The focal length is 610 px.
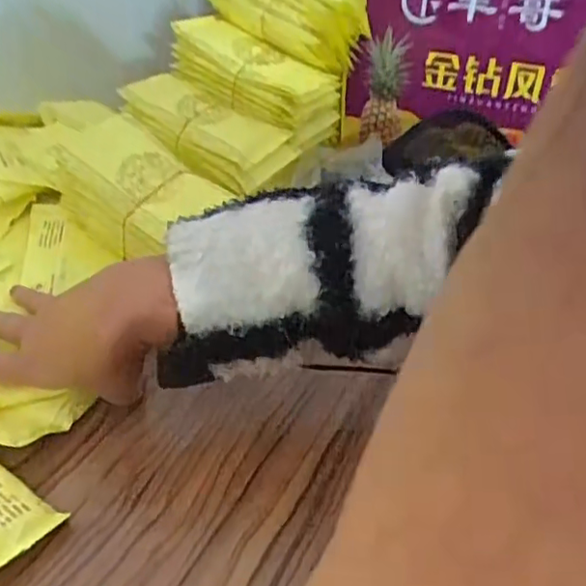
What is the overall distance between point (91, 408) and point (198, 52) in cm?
39.5

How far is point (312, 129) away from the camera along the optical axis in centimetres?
67.7

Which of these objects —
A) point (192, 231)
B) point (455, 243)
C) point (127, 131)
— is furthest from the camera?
point (127, 131)

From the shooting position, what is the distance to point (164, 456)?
1.341 ft

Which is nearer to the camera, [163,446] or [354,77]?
[163,446]

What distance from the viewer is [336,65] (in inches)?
25.90

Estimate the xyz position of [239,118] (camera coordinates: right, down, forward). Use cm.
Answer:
(-5.5, -18.3, 63.4)

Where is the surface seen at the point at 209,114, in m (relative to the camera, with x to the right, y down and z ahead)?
(-0.086, -0.186, 0.631)

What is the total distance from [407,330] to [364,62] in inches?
17.39

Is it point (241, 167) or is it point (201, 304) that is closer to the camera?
point (201, 304)

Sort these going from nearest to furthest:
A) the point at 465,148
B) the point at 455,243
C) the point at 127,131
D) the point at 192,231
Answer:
the point at 455,243 → the point at 192,231 → the point at 127,131 → the point at 465,148

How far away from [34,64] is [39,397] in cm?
71.9

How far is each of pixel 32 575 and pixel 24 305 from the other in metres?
0.21

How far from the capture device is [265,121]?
0.64 metres

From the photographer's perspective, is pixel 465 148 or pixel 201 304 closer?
pixel 201 304

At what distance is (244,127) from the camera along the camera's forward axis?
2.065ft

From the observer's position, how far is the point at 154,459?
407 mm

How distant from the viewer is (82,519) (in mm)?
368

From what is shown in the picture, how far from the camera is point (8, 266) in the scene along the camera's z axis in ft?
1.69

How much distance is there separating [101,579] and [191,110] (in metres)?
0.46

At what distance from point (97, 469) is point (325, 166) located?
0.37 meters

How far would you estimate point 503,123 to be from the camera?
67.9 cm

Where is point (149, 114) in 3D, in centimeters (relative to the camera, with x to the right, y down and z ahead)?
(-14.7, -18.3, 62.0)
